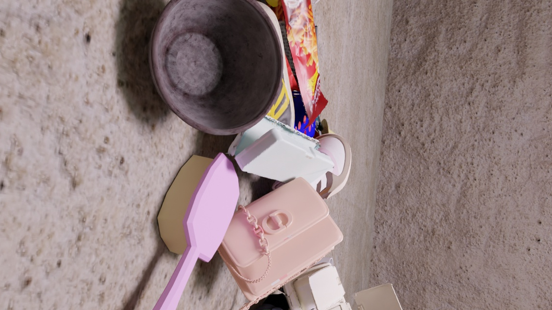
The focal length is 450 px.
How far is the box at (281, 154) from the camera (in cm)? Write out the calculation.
Edge pixels: (238, 134), (323, 177)
True size ≈ 13.2 cm
Size in the image = √((323 − 238)² + (177 − 134)²) = 95 px
Depth = focal length × true size ÷ size in the image = 450 × 13.2 ÷ 95 = 62.5 cm
